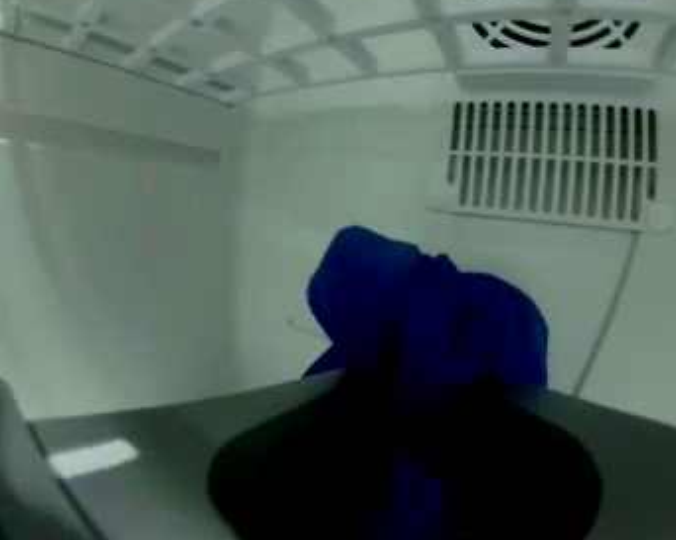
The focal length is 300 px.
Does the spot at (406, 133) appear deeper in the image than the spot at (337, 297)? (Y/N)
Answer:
Y
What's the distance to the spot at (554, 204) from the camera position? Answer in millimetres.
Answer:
96 millimeters
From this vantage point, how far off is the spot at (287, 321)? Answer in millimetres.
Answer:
182 millimeters
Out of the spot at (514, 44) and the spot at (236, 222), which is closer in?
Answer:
the spot at (514, 44)
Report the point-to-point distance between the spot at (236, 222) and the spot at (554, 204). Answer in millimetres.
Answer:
179 millimeters
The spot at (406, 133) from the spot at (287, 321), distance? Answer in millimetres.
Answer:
124 millimeters
